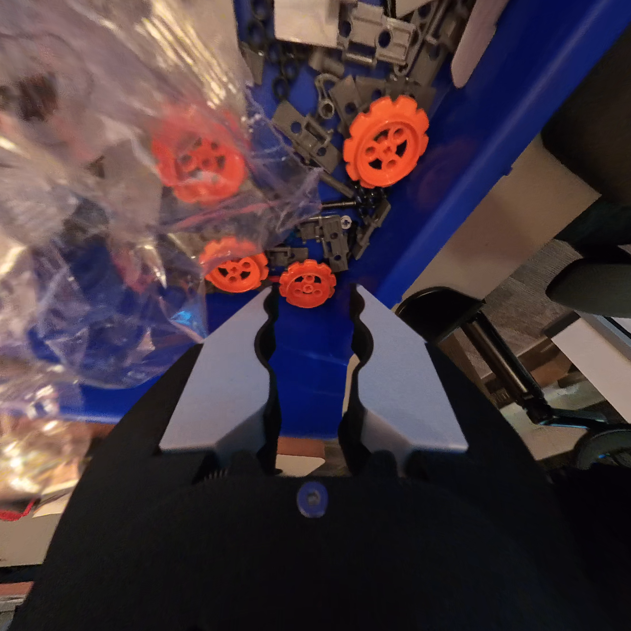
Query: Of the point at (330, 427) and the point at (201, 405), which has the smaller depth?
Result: point at (201, 405)
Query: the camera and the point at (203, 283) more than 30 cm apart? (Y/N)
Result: N
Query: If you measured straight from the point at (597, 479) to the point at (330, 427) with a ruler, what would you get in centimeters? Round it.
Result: 23
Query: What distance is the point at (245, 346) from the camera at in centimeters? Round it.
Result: 9
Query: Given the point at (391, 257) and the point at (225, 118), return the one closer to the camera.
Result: point at (225, 118)
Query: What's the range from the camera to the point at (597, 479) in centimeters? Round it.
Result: 21
